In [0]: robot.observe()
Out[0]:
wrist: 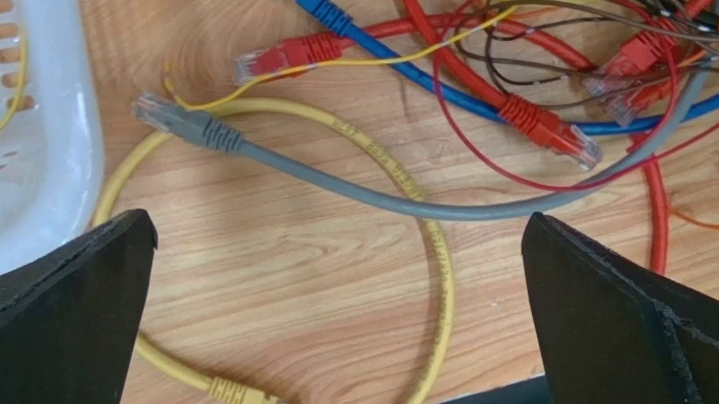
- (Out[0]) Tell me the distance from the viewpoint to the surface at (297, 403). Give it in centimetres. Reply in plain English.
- The camera sees the surface at (297, 403) at a depth of 29.5cm.
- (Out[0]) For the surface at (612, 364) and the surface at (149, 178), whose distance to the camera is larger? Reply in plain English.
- Between the surface at (612, 364) and the surface at (149, 178), the one lying at greater depth is the surface at (149, 178).
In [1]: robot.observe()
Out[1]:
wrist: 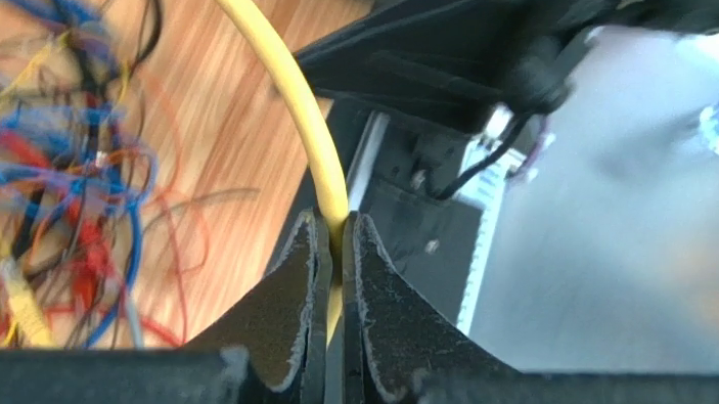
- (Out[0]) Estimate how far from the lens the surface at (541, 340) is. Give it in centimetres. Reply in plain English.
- The surface at (541, 340) is at a depth of 14.0cm.
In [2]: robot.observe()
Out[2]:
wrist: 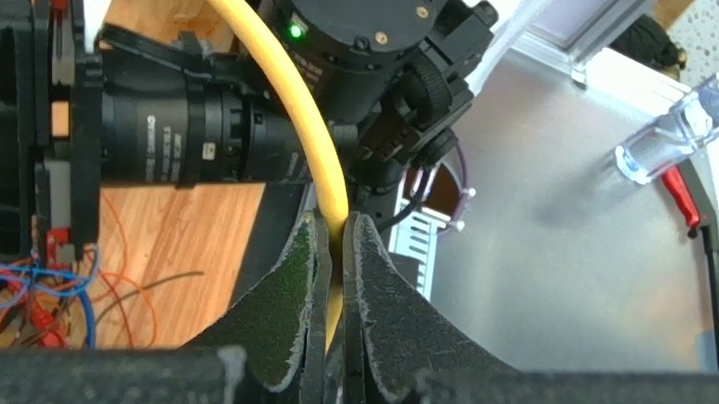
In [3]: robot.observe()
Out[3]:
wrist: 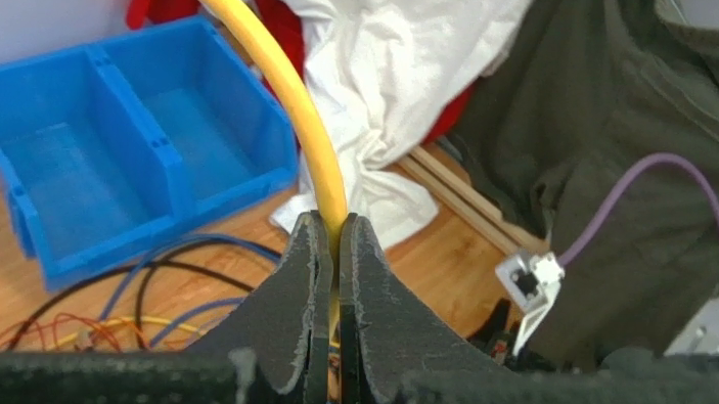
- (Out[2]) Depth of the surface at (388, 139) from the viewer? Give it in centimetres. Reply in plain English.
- The distance between the lens and the surface at (388, 139) is 31.6cm.
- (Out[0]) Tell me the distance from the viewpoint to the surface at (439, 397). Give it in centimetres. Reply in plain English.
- The surface at (439, 397) lies at roughly 30.2cm from the camera.
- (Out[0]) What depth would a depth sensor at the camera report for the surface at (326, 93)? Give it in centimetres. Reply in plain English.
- The range from the camera to the surface at (326, 93) is 27.3cm.
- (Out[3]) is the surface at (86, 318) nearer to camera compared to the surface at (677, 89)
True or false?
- false
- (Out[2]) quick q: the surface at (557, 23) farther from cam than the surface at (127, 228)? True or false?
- true
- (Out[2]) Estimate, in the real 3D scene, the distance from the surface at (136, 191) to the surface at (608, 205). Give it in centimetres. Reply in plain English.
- The estimated distance from the surface at (608, 205) to the surface at (136, 191) is 51.0cm.
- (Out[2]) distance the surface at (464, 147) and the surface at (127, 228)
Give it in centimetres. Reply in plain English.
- The surface at (127, 228) lies at a distance from the surface at (464, 147) of about 35.5cm.
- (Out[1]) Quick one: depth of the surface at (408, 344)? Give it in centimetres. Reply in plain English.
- Looking through the camera, the surface at (408, 344) is about 8.0cm away.
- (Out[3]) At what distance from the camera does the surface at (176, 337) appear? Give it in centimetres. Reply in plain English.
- As far as I can tell, the surface at (176, 337) is 69.0cm from the camera.
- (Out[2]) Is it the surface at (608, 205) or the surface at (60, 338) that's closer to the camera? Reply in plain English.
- In the depth comparison of the surface at (608, 205) and the surface at (60, 338), the closer one is the surface at (60, 338).
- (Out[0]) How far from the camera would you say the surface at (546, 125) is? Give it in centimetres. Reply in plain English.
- The surface at (546, 125) sits 26.3cm from the camera.
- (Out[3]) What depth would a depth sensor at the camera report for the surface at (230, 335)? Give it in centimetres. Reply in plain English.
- The distance from the camera to the surface at (230, 335) is 8.2cm.
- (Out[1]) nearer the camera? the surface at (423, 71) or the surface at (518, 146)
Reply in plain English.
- Of the surface at (518, 146) and the surface at (423, 71), the one nearer the lens is the surface at (423, 71).
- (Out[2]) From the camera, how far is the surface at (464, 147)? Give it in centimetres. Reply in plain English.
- Along the camera's viewing axis, the surface at (464, 147) is 70.2cm out.
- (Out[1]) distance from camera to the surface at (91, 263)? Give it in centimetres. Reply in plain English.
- The z-distance from the camera to the surface at (91, 263) is 41.4cm.
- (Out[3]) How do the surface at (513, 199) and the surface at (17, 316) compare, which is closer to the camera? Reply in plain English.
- Looking at the surface at (513, 199) and the surface at (17, 316), what sits nearer the lens is the surface at (17, 316).
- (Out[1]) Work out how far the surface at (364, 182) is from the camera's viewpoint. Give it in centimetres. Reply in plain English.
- The camera is separated from the surface at (364, 182) by 51.5cm.
